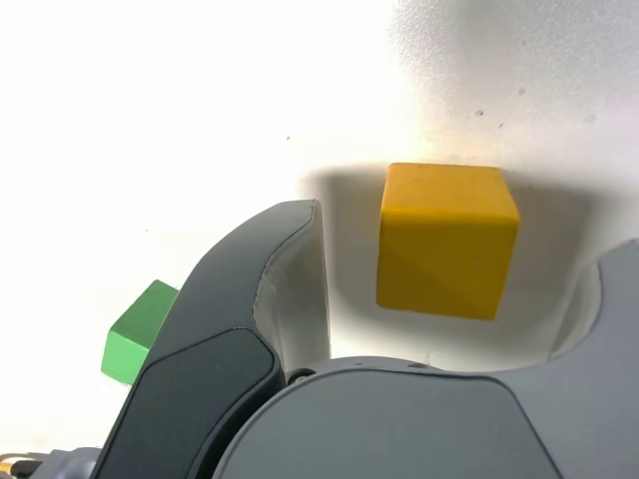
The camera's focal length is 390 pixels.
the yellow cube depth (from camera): 11.4 centimetres
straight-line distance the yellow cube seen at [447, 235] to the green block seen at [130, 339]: 15.2 centimetres
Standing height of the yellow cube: 4.8 centimetres
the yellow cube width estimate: 3.8 centimetres
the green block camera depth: 18.3 centimetres
